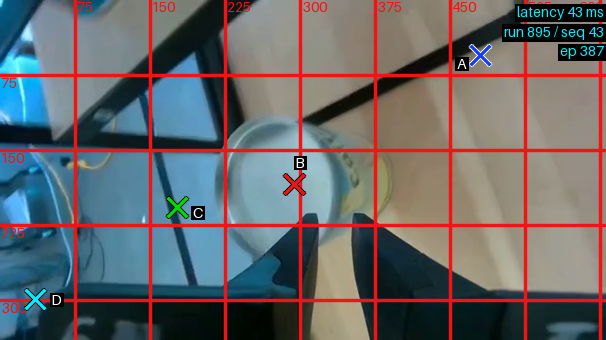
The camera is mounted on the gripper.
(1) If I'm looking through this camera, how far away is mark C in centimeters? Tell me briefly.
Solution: Roughly 158.5 cm from the viewpoint.
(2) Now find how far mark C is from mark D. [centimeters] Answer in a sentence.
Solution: I get 162.4 cm.
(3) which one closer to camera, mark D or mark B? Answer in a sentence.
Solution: Mark B sits closer.
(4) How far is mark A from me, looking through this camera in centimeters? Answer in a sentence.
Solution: Mark A sits about 18.1 cm away.
